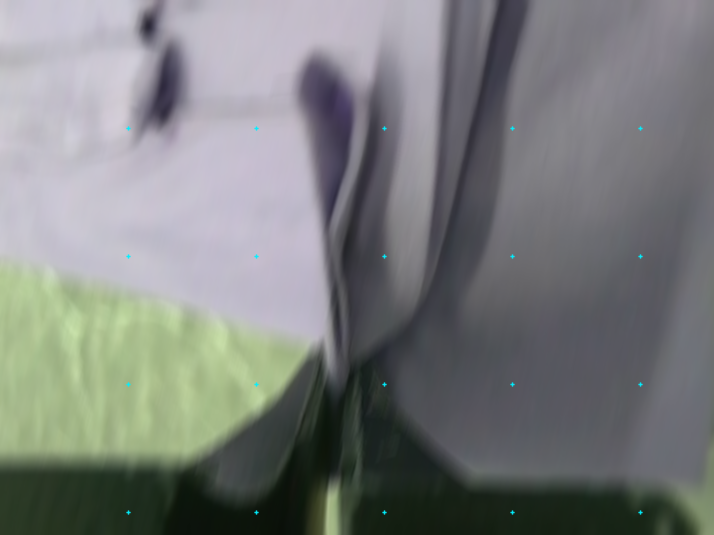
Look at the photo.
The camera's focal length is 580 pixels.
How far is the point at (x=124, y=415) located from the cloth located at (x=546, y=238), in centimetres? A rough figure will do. 28 cm.
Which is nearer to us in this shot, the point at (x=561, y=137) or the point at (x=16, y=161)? The point at (x=561, y=137).
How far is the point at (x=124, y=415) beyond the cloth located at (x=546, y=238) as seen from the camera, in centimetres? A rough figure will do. 16 cm.
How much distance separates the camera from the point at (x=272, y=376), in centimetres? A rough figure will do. 27 cm.
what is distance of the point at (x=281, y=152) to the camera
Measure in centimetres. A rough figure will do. 26 cm.
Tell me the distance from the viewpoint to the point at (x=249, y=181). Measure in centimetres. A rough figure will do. 27 cm.
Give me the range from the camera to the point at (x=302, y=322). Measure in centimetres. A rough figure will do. 25 cm.
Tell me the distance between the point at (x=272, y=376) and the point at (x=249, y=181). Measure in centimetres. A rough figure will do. 9 cm.
